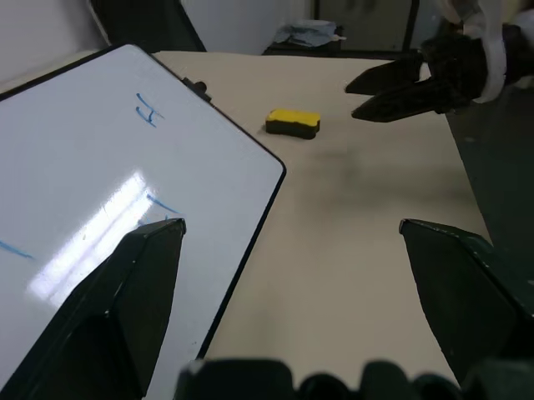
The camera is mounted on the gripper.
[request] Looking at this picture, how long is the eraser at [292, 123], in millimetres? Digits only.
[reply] 71
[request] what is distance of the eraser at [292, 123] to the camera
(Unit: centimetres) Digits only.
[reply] 42.6
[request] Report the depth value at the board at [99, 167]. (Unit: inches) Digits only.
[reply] 8.8
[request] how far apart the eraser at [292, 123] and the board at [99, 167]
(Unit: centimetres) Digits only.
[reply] 26.3
